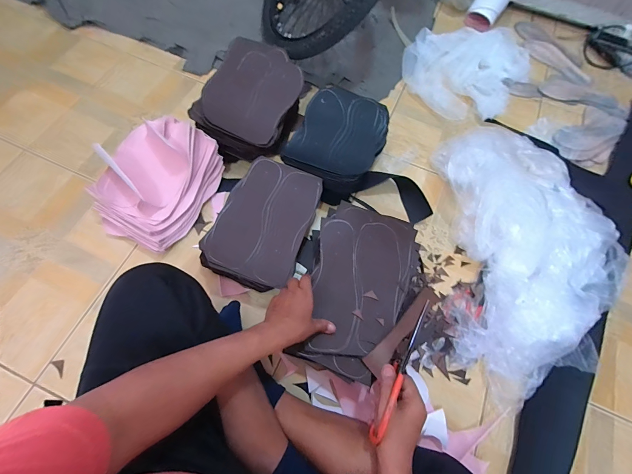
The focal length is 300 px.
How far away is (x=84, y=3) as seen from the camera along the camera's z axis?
912 mm

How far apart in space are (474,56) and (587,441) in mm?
1006

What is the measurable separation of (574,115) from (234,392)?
3.730 ft

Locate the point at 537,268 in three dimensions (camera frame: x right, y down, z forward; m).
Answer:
(0.464, 0.065, 0.625)

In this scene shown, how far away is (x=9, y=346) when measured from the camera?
573 millimetres

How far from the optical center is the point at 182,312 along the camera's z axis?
44.5 cm

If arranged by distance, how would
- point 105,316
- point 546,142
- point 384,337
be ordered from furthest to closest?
point 546,142 → point 384,337 → point 105,316

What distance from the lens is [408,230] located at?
0.625 meters

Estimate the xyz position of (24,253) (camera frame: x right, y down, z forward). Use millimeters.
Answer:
(-634, 37, 649)

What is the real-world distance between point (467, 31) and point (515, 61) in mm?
176

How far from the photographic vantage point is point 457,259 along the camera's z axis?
2.288 ft

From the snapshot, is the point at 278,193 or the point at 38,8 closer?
the point at 278,193

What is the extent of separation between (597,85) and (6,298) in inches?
65.58

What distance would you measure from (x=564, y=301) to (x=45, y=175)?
1.187 meters

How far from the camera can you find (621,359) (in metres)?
0.622

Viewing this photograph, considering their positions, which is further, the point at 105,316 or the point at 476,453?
the point at 476,453

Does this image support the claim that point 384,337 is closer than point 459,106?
Yes

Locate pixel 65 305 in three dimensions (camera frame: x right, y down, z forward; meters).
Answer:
(-0.512, 0.140, 0.608)

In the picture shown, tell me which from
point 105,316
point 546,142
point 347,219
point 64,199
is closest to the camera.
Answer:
point 105,316

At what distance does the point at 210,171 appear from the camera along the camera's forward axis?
69.1cm

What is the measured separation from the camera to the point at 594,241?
62.5 cm

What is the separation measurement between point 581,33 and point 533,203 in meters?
0.876

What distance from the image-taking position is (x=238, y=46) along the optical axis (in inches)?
29.58
